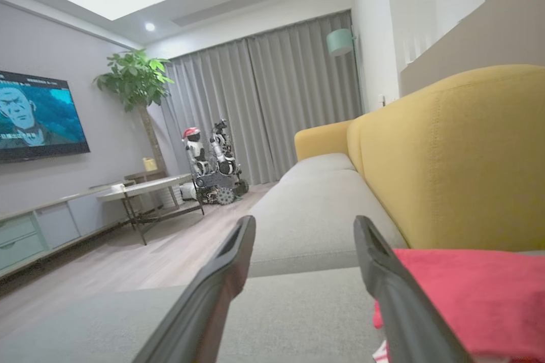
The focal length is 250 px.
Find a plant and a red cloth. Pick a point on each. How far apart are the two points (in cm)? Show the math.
Plant: pixel (135, 80), depth ~ 285.2 cm
Red cloth: pixel (525, 308), depth ~ 19.4 cm
Difference across the image ~ 259.5 cm
Depth difference = 285.2 - 19.4 = 265.8 cm
Total distance = sqrt(difference across the image**2 + depth difference**2) = sqrt(259.5**2 + 265.8**2) = 371.5 cm
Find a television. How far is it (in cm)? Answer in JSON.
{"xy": [29, 128], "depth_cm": 194.0}
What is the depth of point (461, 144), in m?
0.461
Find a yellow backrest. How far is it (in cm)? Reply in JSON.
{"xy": [473, 146], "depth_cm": 45.6}
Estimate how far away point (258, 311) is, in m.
0.364
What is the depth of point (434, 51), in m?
1.075
